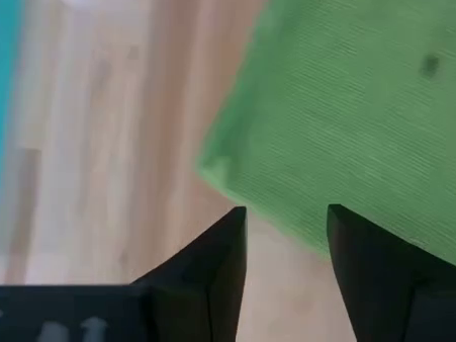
**If I'm looking through this camera, how far away is the green towel near <396, 115> (cm)?**
Roughly 14.4 centimetres.

**Up or down in the image to point at the green towel near <396, 115>?**
That's a move up.

**Is the green towel near <396, 115> leftward or rightward of the gripper?**
For the green towel near <396, 115>, it's right.

